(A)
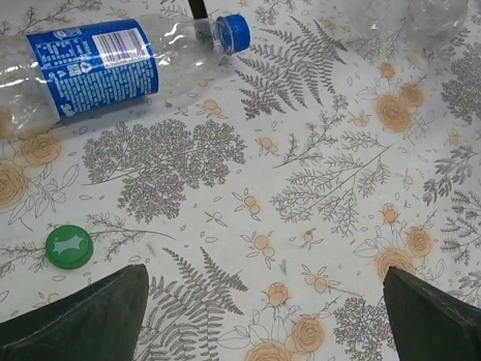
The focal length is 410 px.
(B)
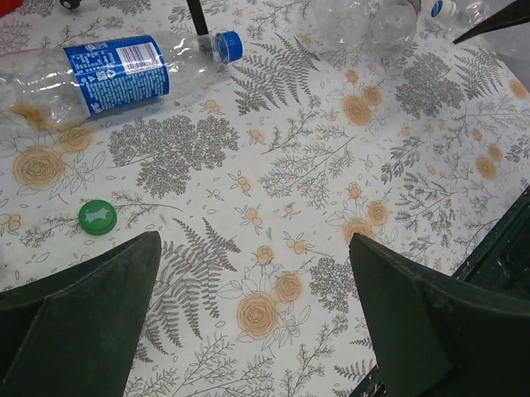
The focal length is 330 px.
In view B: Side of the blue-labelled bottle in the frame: left.
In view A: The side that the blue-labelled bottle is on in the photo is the left.
